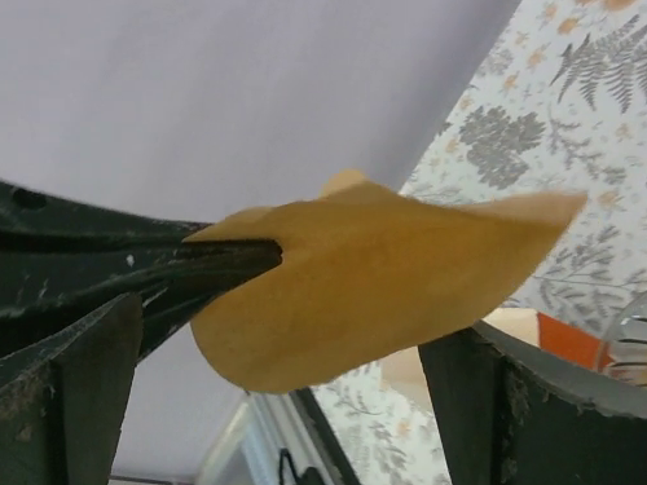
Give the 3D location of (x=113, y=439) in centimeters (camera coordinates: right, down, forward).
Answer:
(-5.2, 4.9, 12.0)

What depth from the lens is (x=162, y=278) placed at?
0.15 metres

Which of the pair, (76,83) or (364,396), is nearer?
(76,83)

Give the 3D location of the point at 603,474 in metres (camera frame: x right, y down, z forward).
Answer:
(0.036, 0.030, 0.068)

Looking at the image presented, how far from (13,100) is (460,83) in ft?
1.81

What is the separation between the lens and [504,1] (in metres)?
0.71

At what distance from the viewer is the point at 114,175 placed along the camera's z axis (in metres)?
0.59

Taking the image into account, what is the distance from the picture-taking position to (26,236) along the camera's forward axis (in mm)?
134

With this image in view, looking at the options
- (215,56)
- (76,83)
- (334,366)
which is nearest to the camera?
(334,366)

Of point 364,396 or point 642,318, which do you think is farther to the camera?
point 364,396

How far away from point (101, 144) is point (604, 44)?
546 mm

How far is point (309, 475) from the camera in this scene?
63.3cm

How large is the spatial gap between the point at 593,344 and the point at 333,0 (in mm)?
470

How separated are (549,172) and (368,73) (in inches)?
10.60

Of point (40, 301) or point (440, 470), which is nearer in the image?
point (40, 301)

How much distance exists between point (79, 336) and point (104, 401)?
19 mm

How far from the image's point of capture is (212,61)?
1.915ft

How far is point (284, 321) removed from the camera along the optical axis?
165 millimetres

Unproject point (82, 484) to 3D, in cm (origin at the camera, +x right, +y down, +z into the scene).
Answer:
(-5.0, 5.1, 10.1)

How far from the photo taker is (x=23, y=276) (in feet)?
0.42

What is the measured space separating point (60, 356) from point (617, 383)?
0.10 meters

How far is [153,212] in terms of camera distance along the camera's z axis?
2.067 feet

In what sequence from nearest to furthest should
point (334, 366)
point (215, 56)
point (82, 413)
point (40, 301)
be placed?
point (82, 413) → point (40, 301) → point (334, 366) → point (215, 56)
